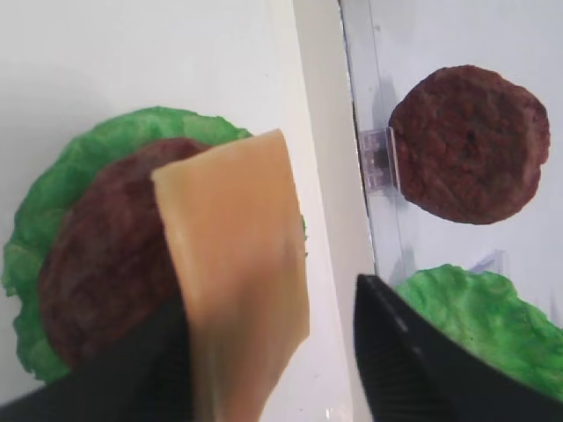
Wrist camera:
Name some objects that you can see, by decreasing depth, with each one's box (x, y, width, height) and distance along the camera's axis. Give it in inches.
clear plastic clip: [359, 127, 41, 68], 9.8 in
green lettuce leaf: [398, 265, 165, 135], 9.6 in
brown burger patty: [390, 65, 160, 159], 8.4 in
green lettuce leaf: [2, 107, 249, 275], 5.2 in
brown burger patty: [38, 138, 170, 229], 5.0 in

